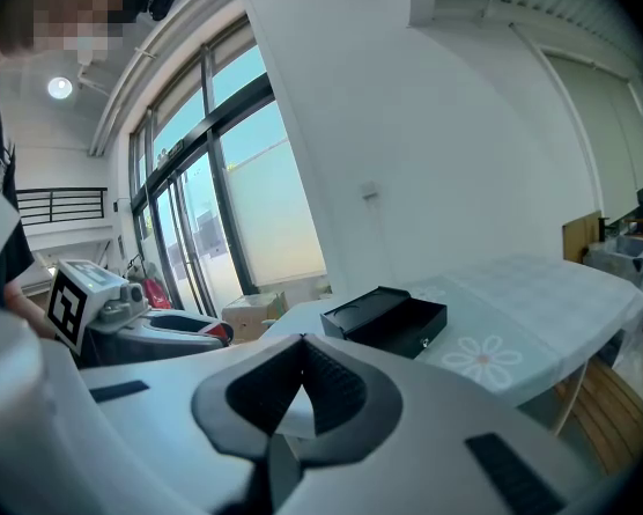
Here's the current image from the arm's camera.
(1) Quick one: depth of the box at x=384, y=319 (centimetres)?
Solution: 44.3 cm.
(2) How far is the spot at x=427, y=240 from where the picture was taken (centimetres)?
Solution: 89.9 cm.
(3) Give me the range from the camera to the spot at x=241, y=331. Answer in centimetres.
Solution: 115.9 cm.
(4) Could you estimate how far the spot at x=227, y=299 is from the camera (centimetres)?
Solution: 179.6 cm.
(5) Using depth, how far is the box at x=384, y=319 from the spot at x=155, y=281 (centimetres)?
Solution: 282.0 cm.
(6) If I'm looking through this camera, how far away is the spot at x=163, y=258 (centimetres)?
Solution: 198.4 cm.
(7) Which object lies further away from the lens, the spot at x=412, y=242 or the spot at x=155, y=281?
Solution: The spot at x=155, y=281.
